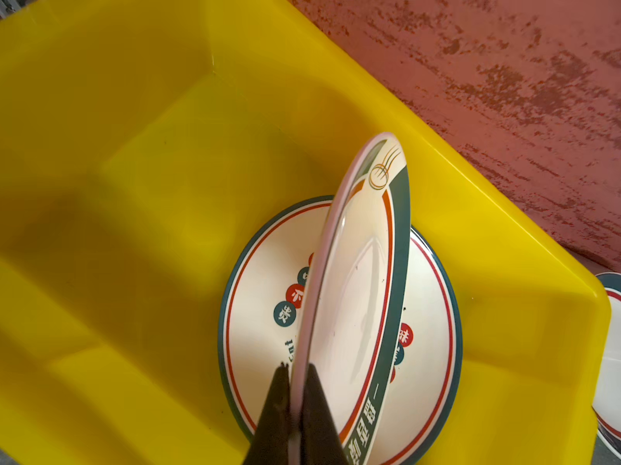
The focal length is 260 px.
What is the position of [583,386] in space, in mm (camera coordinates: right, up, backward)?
(163, -87, -168)

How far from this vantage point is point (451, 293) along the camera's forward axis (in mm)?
224

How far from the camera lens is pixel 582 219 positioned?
30.5cm

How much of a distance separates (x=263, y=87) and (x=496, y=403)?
28.7 cm

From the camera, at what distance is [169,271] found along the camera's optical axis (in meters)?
0.20

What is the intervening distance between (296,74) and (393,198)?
0.11 m

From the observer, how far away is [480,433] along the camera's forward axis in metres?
0.19

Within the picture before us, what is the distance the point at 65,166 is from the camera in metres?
0.17

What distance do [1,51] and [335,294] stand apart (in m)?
0.20

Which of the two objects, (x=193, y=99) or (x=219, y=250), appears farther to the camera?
(x=193, y=99)

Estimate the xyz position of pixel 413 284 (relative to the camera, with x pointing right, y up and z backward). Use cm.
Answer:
(8.7, -4.2, -23.0)

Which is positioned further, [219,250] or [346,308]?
[219,250]

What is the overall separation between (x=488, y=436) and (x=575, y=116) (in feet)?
0.73

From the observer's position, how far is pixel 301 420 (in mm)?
73

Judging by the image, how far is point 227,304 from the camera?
7.08 inches

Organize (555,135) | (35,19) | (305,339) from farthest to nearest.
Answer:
(555,135) → (35,19) → (305,339)

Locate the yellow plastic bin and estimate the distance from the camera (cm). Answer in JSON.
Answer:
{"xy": [87, 120], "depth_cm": 16.8}

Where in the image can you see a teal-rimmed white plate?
(361, 281)

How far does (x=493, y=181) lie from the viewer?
29.4cm
